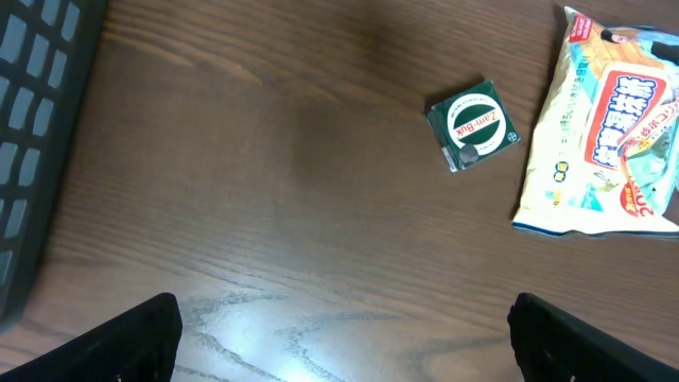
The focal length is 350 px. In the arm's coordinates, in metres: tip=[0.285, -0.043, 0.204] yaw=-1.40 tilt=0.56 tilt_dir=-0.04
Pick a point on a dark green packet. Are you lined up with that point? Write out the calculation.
Dark green packet: at (472, 127)
Spot straight below the gripper: (309, 251)
Gap right in the picture ≈ 0.139 m
Gap up in the picture ≈ 0.110 m
Picture right, in the arm's axes = (cos(yaw), sin(yaw)) = (cos(-1.40), sin(-1.40)) = (0.170, -0.985)
Picture up, in the arm's axes = (-sin(yaw), cos(yaw)) = (0.985, 0.170)
Move = gap right * picture right + gap up * picture up = 0.139 * (0.170, -0.985) + 0.110 * (0.985, 0.170) = (0.132, -0.118) m
Target = tip + move = (0.285, -0.043) + (0.132, -0.118) = (0.417, -0.161) m
Length of the move = sqrt(0.132^2 + (-0.118)^2) = 0.177 m
Lined up (within 0.02 m)? 0.177 >= 0.02, so no
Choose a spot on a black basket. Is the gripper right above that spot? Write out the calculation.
Black basket: at (50, 28)
Spot straight below the gripper: (309, 251)
Gap right in the picture ≈ -0.179 m
Gap up in the picture ≈ 0.153 m
Picture right, in the arm's axes = (cos(yaw), sin(yaw)) = (cos(-1.40), sin(-1.40)) = (0.170, -0.985)
Picture up, in the arm's axes = (-sin(yaw), cos(yaw)) = (0.985, 0.170)
Move = gap right * picture right + gap up * picture up = -0.179 * (0.170, -0.985) + 0.153 * (0.985, 0.170) = (0.120, 0.202) m
Target = tip + move = (0.285, -0.043) + (0.120, 0.202) = (0.405, 0.159) m
Length of the move = sqrt(0.120^2 + 0.202^2) = 0.235 m
Lined up (within 0.02 m)? 0.235 >= 0.02, so no
